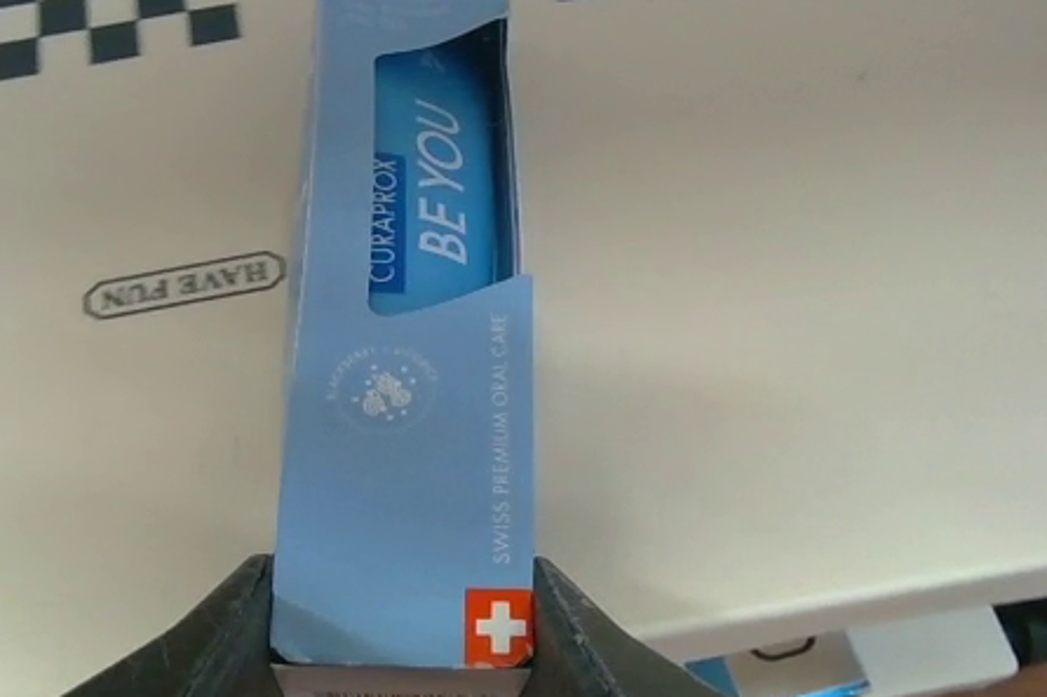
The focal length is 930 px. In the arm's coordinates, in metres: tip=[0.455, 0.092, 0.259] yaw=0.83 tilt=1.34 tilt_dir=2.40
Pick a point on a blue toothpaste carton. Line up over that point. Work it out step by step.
Blue toothpaste carton: pixel (404, 510)
Going straight down, the gripper lands at: (402, 576)
Gap right in the image: about 0.001 m
Gap up in the image: about 0.002 m
Image right, in the arm's axes = (cos(yaw), sin(yaw)) = (cos(0.83), sin(0.83)) = (0.675, 0.738)
Image up, in the arm's axes = (-sin(yaw), cos(yaw)) = (-0.738, 0.675)
Move = gap right * image right + gap up * image up = 0.001 * (0.675, 0.738) + 0.002 * (-0.738, 0.675) = (-0.001, 0.002) m
New position = tip + move = (0.455, 0.092) + (-0.001, 0.002) = (0.454, 0.094) m
Length of the move = sqrt((-0.001)^2 + 0.002^2) = 0.002 m
Lined up to begin with (within 0.02 m)? 0.002 < 0.02, so yes
